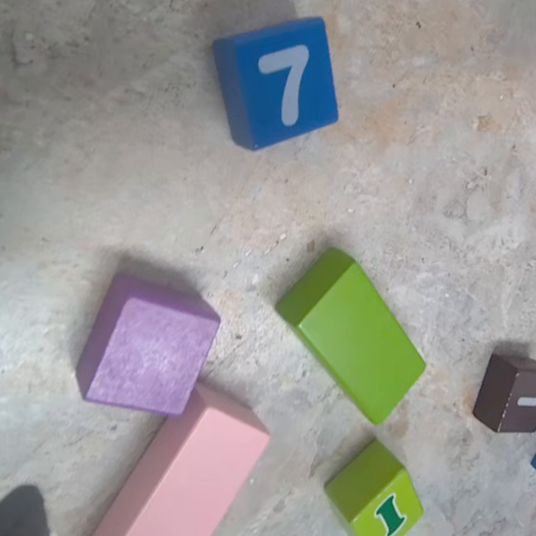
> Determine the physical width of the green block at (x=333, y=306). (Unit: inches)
1.1 in.
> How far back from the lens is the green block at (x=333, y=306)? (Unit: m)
0.177 m.
